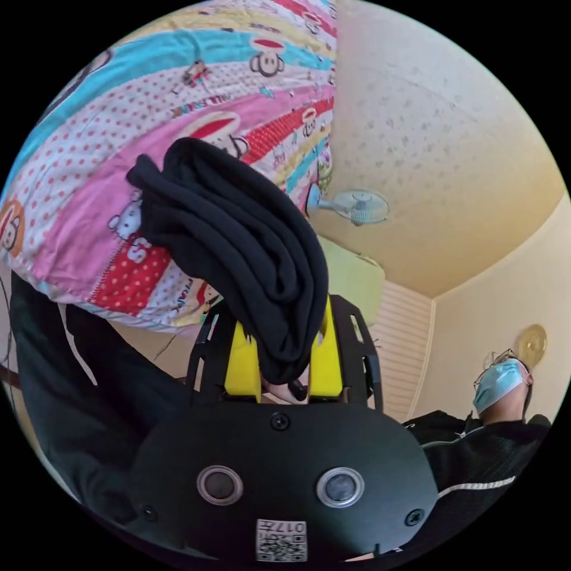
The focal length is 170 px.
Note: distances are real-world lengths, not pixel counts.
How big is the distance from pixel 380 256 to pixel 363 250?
10.50 inches

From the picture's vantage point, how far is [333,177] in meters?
1.39

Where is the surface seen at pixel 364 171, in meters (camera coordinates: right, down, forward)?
(0.705, -1.098, 1.204)

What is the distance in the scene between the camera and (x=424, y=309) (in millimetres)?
2398

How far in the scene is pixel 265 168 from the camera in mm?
526

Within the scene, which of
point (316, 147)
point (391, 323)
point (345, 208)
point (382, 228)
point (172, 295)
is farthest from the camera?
point (391, 323)

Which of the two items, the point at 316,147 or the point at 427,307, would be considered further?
the point at 427,307

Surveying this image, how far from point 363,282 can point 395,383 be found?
1734mm

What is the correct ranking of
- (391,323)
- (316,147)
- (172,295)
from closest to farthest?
(172,295) → (316,147) → (391,323)

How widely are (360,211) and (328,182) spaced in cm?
43.1

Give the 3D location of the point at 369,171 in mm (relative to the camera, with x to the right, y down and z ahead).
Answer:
(747, -1090, 1192)

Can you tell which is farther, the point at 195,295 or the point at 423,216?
the point at 423,216

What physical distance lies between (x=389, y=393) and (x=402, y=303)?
58.87 inches

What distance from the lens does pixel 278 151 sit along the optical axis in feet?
1.76

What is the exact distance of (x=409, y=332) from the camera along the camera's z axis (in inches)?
90.90

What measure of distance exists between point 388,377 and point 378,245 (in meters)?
1.99

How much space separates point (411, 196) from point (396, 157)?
1.387ft

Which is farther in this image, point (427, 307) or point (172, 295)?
point (427, 307)

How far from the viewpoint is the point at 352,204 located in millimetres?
1181

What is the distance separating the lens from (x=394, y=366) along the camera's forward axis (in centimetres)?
218.3

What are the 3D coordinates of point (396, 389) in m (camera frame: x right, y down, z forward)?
(1.770, 1.580, 2.104)

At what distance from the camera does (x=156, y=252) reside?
223 mm

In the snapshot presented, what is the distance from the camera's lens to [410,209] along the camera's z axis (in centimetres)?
131.9
